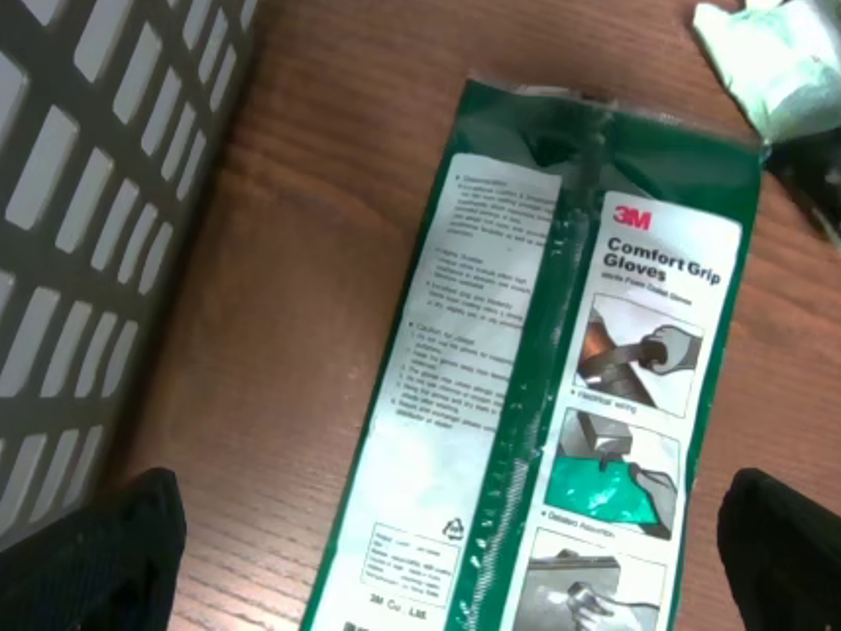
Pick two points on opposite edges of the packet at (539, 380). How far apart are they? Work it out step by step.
Real size ≈ 13.1 cm
Edges: (388, 350), (706, 415)
Apparent size = √((706 - 388)² + (415 - 350)²) = 325 px
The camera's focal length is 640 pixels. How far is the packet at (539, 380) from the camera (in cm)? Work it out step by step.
Distance from the camera = focal length · real size / apparent size = 640 · 13.1 / 325 = 25.8 cm
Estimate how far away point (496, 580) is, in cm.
23.9
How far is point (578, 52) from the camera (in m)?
0.310
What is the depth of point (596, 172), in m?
0.273
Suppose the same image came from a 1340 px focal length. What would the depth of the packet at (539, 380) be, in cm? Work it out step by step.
Distance from the camera = focal length · real size / apparent size = 1340 · 13.1 / 325 = 54.0 cm
